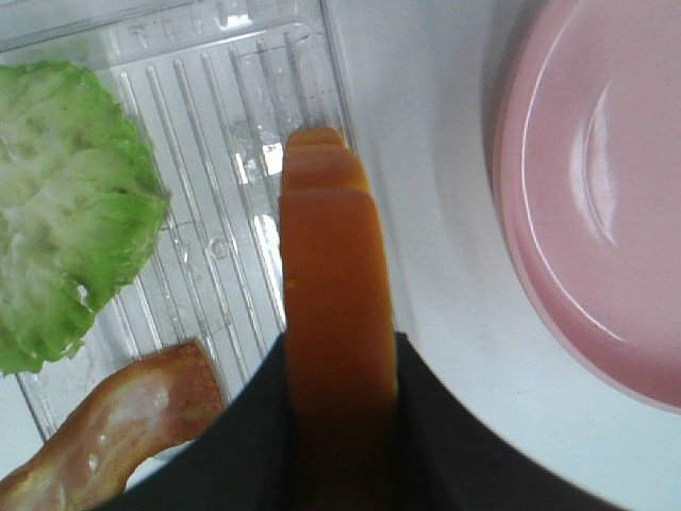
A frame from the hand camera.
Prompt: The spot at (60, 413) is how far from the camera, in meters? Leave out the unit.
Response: 0.242

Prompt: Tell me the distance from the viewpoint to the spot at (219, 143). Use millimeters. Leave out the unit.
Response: 214

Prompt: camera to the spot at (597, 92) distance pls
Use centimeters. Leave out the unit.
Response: 20.4

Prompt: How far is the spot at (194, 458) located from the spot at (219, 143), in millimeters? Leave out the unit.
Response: 160

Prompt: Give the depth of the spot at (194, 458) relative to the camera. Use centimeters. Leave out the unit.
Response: 7.1

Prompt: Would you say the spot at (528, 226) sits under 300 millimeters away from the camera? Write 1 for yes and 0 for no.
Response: 1

